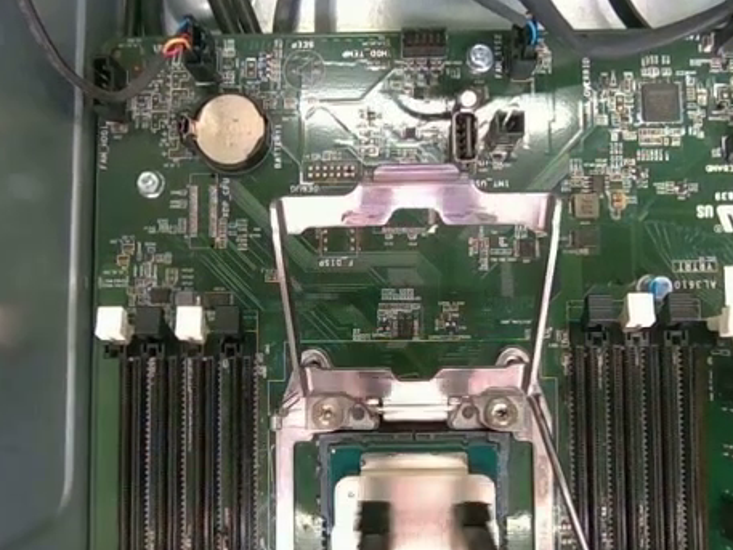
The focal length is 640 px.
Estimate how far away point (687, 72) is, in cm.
18.2
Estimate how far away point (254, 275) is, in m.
0.180
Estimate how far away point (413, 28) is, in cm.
18.2
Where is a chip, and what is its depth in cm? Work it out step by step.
Position in the image: (660, 98)
Edge pixels: (640, 102), (680, 102)
Size in pixels = 680 - 640 = 40 px
Physical size ≈ 1.2 cm
Distance = focal length · physical size / size in pixels = 640 · 1.2 / 40 = 19.2 cm
